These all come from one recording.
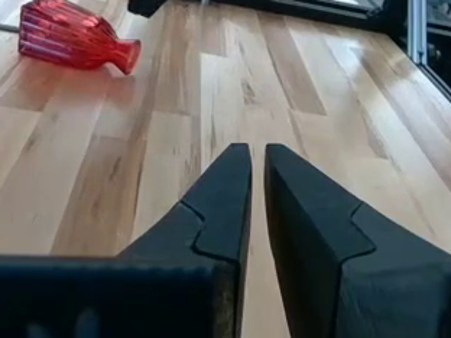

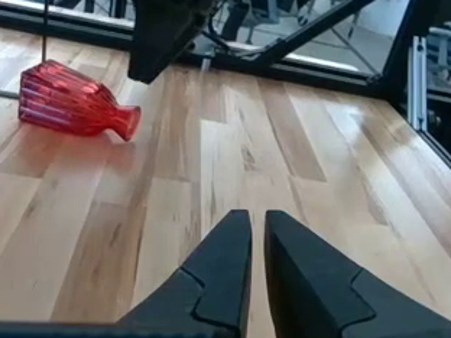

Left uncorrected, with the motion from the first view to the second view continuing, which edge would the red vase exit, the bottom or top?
Bottom

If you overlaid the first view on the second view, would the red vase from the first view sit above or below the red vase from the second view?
Above

